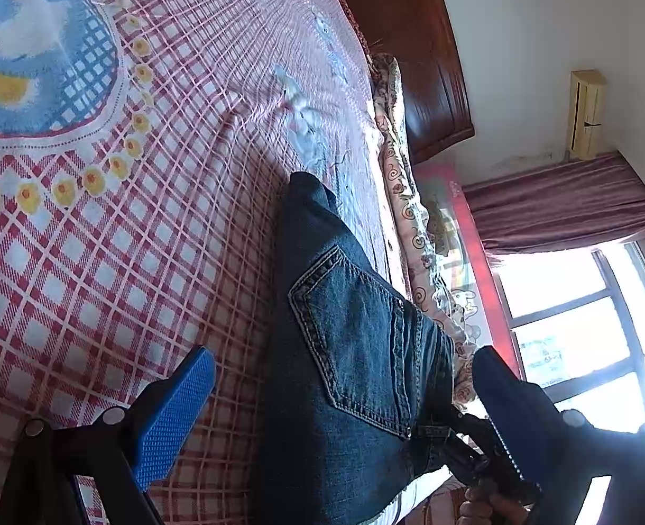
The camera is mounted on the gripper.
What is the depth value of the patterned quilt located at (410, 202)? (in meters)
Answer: Approximately 1.11 metres
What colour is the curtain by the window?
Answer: Dull purple or mauve
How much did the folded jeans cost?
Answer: Can't tell from the photo
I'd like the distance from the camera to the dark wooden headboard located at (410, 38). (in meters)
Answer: Approximately 1.56 metres
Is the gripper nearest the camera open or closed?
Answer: It is open, with its two jaws spread well apart.
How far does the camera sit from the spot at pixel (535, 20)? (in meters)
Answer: Approximately 1.35 metres
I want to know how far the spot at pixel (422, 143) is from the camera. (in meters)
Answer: Approximately 2.20 metres
